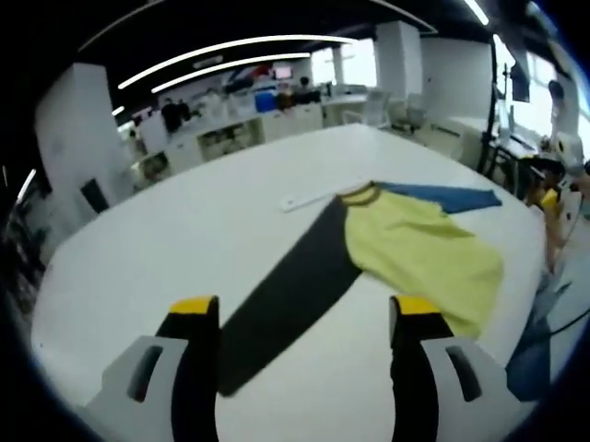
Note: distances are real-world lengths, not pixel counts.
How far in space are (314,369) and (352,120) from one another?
2341 millimetres

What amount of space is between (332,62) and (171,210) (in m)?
6.060

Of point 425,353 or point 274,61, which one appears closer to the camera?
point 425,353

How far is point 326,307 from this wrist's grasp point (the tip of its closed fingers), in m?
0.176

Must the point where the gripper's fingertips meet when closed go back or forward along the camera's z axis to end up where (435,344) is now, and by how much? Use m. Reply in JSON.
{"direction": "back", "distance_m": 0.067}

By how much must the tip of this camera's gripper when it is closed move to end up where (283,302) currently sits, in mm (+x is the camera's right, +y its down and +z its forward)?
(-27, 86, 162)

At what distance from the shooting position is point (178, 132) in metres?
2.312

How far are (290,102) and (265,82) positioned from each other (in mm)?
3715

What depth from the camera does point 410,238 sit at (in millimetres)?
351

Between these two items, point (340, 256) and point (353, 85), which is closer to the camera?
point (340, 256)

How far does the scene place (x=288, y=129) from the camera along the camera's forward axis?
2.189 m

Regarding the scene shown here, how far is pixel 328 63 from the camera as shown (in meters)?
4.412

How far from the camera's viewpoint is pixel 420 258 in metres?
0.306

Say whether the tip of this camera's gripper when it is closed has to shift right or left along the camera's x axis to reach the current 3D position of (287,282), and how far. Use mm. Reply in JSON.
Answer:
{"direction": "left", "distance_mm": 23}

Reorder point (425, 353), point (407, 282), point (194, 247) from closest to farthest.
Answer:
point (425, 353), point (407, 282), point (194, 247)

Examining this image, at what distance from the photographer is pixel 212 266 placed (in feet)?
1.175

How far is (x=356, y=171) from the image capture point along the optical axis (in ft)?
1.948

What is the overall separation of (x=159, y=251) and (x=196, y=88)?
5963 mm

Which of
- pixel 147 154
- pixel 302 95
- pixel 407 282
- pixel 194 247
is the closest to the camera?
pixel 407 282

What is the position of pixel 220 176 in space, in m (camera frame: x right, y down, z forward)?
(-0.315, -0.151, 0.700)

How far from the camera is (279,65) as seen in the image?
4551 mm

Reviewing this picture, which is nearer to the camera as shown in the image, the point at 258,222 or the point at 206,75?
the point at 258,222

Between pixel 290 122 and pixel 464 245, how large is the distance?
2245 mm

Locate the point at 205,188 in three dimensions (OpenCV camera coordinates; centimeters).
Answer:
(-35.2, -9.9, 64.3)

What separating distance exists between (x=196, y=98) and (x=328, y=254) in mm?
6091

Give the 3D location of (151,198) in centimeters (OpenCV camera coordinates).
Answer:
(-65.7, -7.4, 66.6)

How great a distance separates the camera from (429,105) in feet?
11.112
